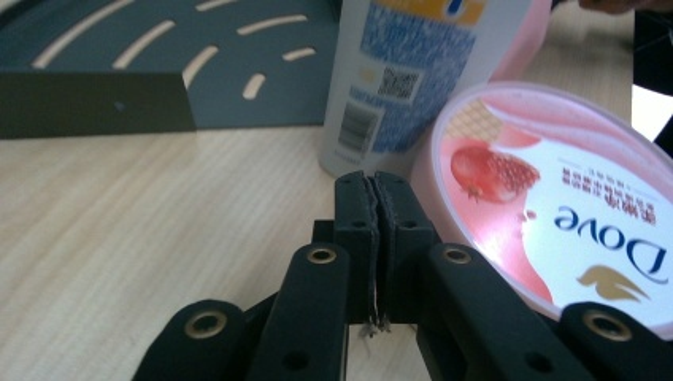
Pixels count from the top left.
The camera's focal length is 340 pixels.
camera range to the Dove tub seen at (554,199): 10.3cm
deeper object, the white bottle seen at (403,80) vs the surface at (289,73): the surface at (289,73)
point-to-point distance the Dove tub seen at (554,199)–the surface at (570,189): 0.8cm
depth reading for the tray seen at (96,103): 16.0cm
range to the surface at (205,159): 17.9cm
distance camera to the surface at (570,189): 10.7cm
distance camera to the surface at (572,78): 27.1cm
